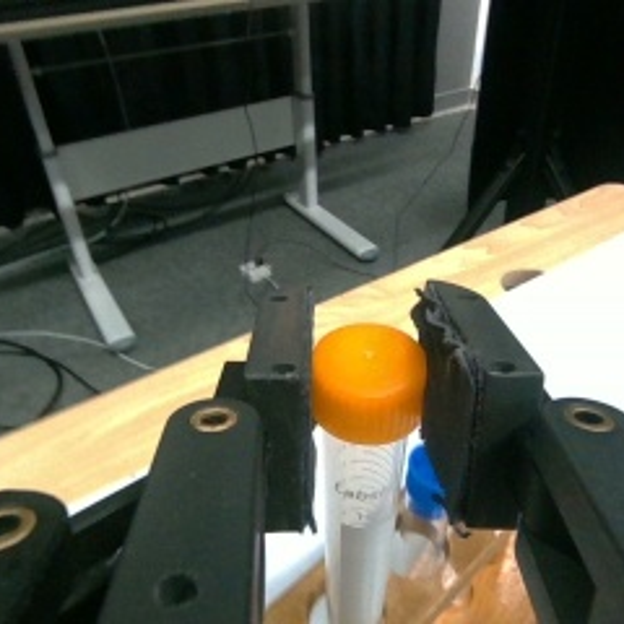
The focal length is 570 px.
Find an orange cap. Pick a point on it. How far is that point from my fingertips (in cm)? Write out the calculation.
Where the fingertips would meet: at (362, 350), depth ~ 11.4 cm
Orange cap: at (370, 357), depth ~ 9.2 cm
Ahead = object depth - fingertip depth = 9.2 - 11.4 = -2.2 cm
Right of the fingertips ~ 0.0 cm
Down from the fingertips ~ 0.0 cm
Straight-line distance = sqrt(ahead**2 + right**2 + down**2) = sqrt((-2.2)**2 + 0.0**2 + 0.0**2) = 2.2 cm
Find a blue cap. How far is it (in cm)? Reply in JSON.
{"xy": [422, 487], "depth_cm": 15.6}
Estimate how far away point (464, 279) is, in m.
0.489
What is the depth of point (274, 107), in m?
1.686
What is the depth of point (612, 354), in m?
0.375
